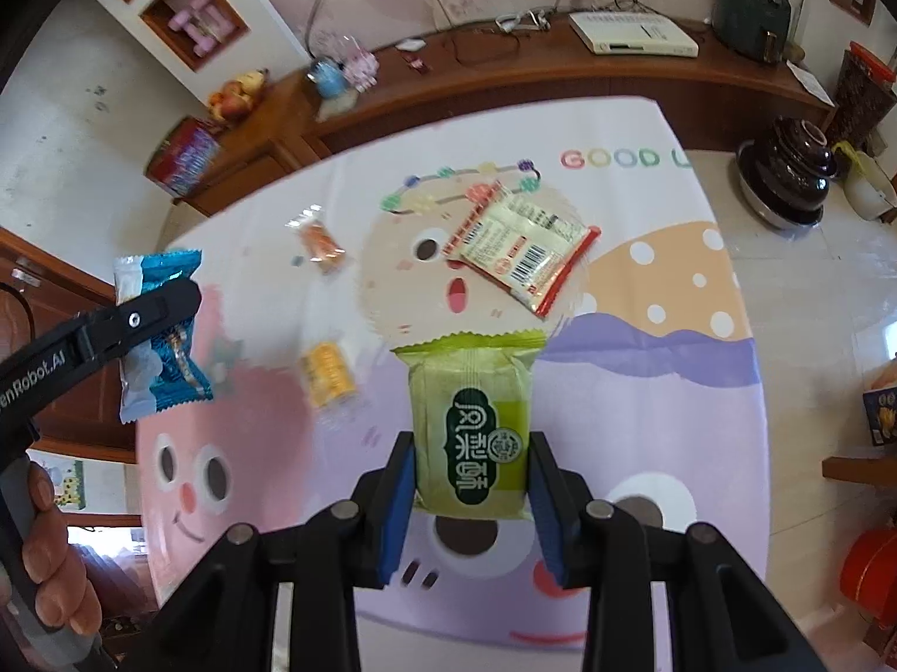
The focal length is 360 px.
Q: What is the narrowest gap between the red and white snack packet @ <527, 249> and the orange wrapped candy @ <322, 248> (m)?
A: 0.087
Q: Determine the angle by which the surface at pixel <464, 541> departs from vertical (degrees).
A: 90
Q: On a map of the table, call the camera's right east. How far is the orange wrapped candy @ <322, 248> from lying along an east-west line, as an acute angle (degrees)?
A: 51
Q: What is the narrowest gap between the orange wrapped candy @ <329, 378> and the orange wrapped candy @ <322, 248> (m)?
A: 0.065
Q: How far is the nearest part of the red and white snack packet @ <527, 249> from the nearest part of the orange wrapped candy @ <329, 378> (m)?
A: 0.099
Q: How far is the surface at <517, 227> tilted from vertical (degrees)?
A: 86
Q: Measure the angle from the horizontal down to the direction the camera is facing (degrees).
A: 66
